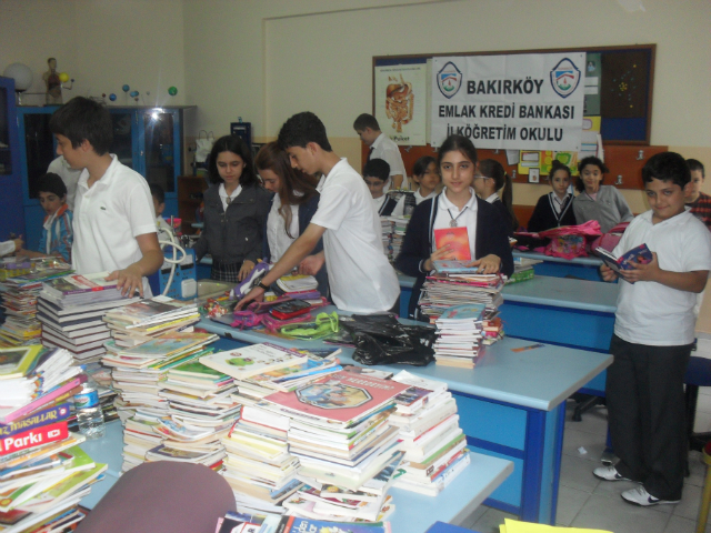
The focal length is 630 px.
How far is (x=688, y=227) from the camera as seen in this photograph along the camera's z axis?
8.73ft

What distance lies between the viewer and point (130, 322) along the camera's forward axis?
1905mm

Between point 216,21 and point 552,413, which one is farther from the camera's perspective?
point 216,21

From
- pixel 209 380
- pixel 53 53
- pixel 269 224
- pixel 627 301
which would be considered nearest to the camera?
pixel 209 380

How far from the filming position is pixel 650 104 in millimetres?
5875

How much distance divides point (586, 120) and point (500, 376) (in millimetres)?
4762

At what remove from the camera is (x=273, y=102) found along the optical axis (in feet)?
27.8

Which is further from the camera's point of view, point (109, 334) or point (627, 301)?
point (627, 301)

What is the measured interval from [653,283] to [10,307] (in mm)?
2715

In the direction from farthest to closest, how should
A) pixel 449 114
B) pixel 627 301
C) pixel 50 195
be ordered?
pixel 449 114 > pixel 50 195 > pixel 627 301

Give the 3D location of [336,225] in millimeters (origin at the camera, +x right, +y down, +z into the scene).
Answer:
(-83, -173, 2676)

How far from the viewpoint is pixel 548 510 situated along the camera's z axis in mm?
2287

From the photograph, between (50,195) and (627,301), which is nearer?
(627,301)

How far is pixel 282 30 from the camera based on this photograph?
8211 mm

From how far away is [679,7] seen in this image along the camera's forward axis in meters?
5.63

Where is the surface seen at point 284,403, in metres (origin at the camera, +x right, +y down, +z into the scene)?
(-0.16, 0.31, 1.42)

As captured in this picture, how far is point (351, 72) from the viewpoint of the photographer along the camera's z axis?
771 centimetres

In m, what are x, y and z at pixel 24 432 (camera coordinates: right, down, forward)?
(-0.69, 0.35, 1.31)

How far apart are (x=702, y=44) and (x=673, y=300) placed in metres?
3.97

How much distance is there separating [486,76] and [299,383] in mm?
5852

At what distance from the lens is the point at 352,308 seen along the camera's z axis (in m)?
2.91

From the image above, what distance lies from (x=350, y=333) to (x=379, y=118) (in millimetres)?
5403

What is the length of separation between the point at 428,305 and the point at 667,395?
113 cm
